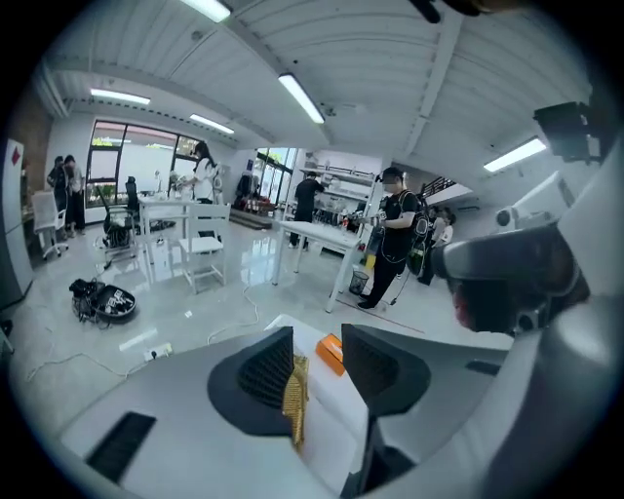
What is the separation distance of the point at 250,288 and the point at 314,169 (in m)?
2.916

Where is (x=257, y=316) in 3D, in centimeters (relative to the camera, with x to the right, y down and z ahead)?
(-50.4, 55.5, 118.0)

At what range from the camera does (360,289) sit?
6.432ft

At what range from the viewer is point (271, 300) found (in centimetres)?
143.2

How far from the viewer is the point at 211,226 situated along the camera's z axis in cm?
111.5

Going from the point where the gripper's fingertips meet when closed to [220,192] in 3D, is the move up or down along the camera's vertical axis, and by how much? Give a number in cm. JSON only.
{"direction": "up", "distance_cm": 94.9}

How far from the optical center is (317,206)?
10.855 ft

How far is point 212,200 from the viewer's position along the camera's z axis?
1777 mm

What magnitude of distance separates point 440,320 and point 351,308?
4.743 feet

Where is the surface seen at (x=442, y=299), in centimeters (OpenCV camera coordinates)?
(255.7, 94.4, 234.8)

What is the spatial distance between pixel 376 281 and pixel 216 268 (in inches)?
77.61

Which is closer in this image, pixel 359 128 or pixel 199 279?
pixel 199 279

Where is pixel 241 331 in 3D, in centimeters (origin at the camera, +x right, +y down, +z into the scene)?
(-56.7, 60.5, 97.6)

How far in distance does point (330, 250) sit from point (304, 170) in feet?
6.796

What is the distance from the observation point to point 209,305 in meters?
1.100

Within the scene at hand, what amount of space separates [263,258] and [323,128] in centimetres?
300.1

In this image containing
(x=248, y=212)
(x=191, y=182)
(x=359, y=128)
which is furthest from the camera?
(x=248, y=212)

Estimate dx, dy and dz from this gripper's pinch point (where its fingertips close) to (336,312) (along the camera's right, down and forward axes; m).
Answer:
(0.223, 0.590, 1.404)

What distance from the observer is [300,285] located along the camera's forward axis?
1.867 meters

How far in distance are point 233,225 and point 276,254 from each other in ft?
10.056

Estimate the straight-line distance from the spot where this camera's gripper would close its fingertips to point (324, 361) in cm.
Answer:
55.9

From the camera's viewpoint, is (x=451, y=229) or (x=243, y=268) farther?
(x=451, y=229)

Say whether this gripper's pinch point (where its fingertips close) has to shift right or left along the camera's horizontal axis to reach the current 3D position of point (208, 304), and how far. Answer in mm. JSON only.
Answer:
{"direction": "left", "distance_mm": 969}

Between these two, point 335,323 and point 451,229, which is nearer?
point 335,323

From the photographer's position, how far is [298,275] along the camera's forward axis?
2.104 metres

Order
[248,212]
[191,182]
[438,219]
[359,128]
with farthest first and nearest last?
[248,212]
[438,219]
[359,128]
[191,182]

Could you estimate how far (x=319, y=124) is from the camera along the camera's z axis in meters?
2.458
